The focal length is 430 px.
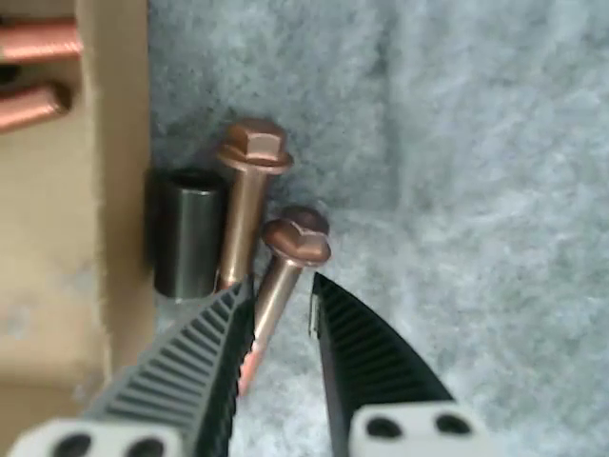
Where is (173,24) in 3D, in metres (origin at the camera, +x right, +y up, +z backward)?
(-0.032, 0.052, -0.108)

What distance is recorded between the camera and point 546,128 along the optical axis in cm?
11.6

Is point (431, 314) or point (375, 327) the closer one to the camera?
point (375, 327)

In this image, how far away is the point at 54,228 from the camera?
0.448ft

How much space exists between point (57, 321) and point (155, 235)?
53 millimetres

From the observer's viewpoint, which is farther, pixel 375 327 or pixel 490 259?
pixel 490 259

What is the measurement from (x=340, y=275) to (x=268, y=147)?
0.164ft

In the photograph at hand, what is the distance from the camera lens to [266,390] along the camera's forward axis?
16.0cm

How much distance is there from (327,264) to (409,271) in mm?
26

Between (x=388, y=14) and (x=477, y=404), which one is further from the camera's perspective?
(x=477, y=404)

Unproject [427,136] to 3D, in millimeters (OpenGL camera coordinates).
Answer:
(34, 26, -118)

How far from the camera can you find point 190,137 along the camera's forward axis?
0.396ft

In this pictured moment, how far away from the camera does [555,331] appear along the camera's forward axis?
14.6 cm

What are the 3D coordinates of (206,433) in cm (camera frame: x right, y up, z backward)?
(-1.7, -3.6, -7.8)

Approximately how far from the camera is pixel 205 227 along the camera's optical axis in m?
0.121

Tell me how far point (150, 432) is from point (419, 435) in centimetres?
4.5

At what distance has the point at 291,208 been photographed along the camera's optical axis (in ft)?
0.417

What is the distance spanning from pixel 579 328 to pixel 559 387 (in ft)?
0.084

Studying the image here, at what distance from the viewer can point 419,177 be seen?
0.404 feet

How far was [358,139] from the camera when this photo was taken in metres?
0.119

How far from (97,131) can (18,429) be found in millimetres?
117
